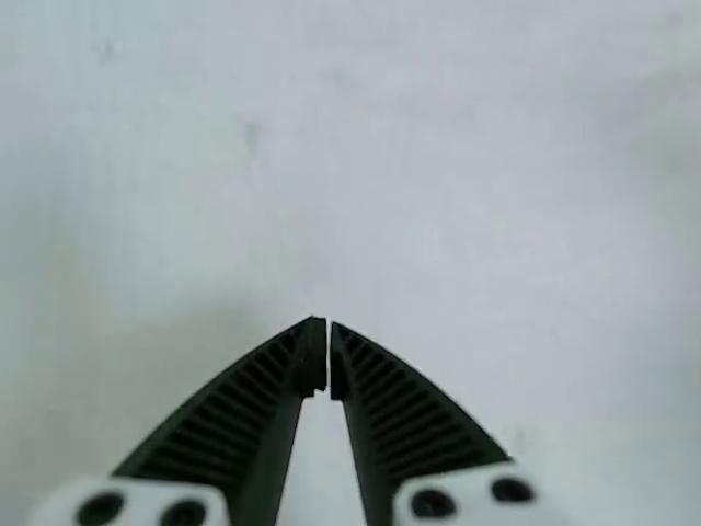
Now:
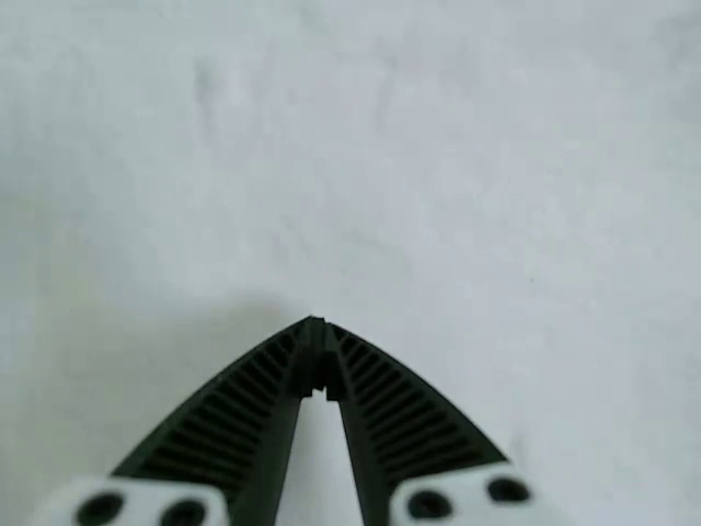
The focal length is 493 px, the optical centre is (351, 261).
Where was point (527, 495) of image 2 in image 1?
on the gripper
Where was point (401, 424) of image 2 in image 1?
on the gripper
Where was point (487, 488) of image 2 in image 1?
on the gripper
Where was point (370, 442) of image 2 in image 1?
on the gripper
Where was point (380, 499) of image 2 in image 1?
on the gripper
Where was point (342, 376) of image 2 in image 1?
on the gripper
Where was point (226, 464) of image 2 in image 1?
on the gripper
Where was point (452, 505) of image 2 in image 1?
on the gripper
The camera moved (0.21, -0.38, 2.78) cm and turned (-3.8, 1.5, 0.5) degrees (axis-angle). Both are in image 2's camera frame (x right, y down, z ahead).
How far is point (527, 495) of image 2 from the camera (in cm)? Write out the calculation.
In image 1: it moves with the camera, so can't triangulate
Depth ~ 7.9 cm
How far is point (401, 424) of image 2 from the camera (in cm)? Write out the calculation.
In image 1: it moves with the camera, so can't triangulate
Depth ~ 9.6 cm
